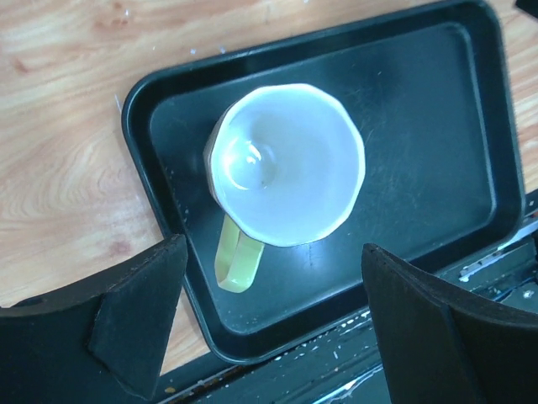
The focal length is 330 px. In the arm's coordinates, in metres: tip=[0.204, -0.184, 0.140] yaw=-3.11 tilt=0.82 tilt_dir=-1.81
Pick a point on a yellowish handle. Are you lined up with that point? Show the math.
Yellowish handle: at (239, 252)
Going straight down, the gripper lands at: (262, 237)
Error right in the picture ≈ -0.009 m
Error up in the picture ≈ -0.011 m
Picture right, in the arm's axes = (cos(yaw), sin(yaw)) = (cos(-3.11), sin(-3.11)) = (-1.000, -0.032)
Picture up, in the arm's axes = (-sin(yaw), cos(yaw)) = (0.032, -1.000)
Move = error right × picture right + error up × picture up = -0.009 × (-1.000, -0.032) + (-0.011) × (0.032, -1.000) = (0.009, 0.011) m
New position = tip + move = (0.204, -0.184) + (0.009, 0.011) = (0.213, -0.173) m
Length of the move = √(0.009² + 0.011²) = 0.014 m
Lined up (within 0.02 m)? 0.014 < 0.02, so yes
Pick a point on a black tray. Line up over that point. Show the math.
Black tray: at (417, 75)
Going straight down, the gripper lands at: (262, 237)
Error right in the picture ≈ 0.174 m
Error up in the picture ≈ 0.129 m
Picture right, in the arm's axes = (cos(yaw), sin(yaw)) = (cos(-3.11), sin(-3.11)) = (-1.000, -0.032)
Picture up, in the arm's axes = (-sin(yaw), cos(yaw)) = (0.032, -1.000)
Move = error right × picture right + error up × picture up = 0.174 × (-1.000, -0.032) + 0.129 × (0.032, -1.000) = (-0.170, -0.135) m
New position = tip + move = (0.204, -0.184) + (-0.170, -0.135) = (0.034, -0.319) m
Length of the move = √((-0.170)² + (-0.135)²) = 0.217 m
Lined up before the move (within 0.02 m)? 0.217 ≥ 0.02, so no
